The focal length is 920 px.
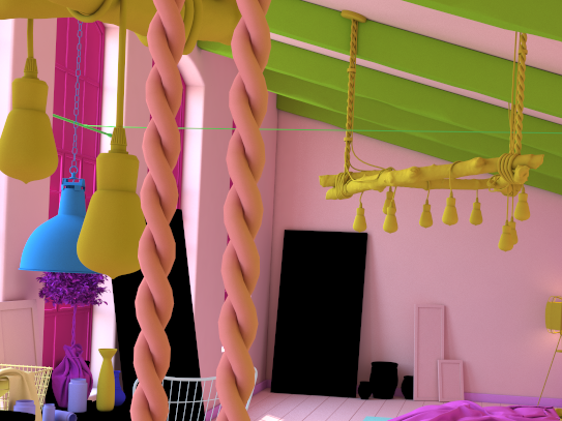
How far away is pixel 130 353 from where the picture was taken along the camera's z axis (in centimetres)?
717

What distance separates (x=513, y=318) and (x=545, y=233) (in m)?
1.21

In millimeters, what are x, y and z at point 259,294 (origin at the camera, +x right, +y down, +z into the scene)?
(-282, 1106, 12110)

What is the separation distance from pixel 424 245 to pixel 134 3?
11.1 meters

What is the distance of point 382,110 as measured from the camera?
1065 centimetres

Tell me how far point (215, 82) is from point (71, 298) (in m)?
4.54

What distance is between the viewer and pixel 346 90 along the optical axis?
350 inches

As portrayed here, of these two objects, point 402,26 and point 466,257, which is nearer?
point 402,26

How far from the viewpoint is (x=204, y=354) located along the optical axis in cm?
979

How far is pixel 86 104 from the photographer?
24.0ft

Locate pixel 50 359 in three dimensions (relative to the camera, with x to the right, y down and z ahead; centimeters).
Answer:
(-168, 109, 681)

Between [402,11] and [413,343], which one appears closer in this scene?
[402,11]

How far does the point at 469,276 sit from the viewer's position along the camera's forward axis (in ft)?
39.8

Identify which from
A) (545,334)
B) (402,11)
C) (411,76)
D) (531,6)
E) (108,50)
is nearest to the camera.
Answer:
(531,6)

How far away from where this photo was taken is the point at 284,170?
41.9 feet

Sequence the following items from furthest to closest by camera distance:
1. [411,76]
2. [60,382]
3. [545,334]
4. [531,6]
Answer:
[545,334], [411,76], [60,382], [531,6]

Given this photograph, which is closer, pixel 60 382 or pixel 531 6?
pixel 531 6

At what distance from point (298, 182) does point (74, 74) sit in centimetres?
594

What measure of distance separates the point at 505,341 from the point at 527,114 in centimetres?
444

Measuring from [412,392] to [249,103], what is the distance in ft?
39.3

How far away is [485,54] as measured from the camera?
665 cm

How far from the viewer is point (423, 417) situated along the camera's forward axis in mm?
8518

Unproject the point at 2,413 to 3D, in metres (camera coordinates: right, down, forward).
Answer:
(-1.41, 1.03, 4.75)
